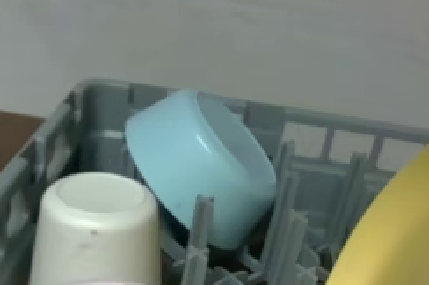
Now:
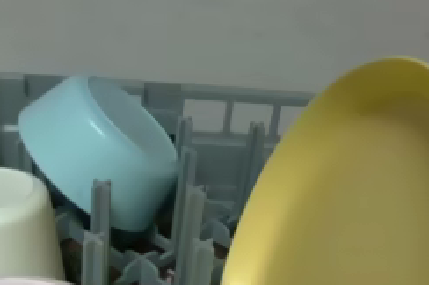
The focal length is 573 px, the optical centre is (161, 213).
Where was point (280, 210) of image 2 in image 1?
[386, 245]
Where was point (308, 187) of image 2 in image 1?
[420, 225]
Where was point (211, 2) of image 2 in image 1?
[319, 26]
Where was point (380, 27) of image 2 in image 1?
out of view
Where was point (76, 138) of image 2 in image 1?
[182, 151]
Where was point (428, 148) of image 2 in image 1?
out of view
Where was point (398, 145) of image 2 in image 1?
out of view
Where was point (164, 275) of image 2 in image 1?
out of view
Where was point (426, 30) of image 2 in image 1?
out of view
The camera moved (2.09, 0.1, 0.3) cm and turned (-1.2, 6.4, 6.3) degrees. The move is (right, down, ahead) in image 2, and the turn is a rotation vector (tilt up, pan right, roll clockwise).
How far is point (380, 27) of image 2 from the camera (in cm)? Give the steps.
In image 1: out of view, so can't triangulate
Estimated depth ≈ 56.3 cm
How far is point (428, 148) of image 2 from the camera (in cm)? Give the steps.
In image 1: out of view, so can't triangulate
Estimated depth ≈ 21.1 cm
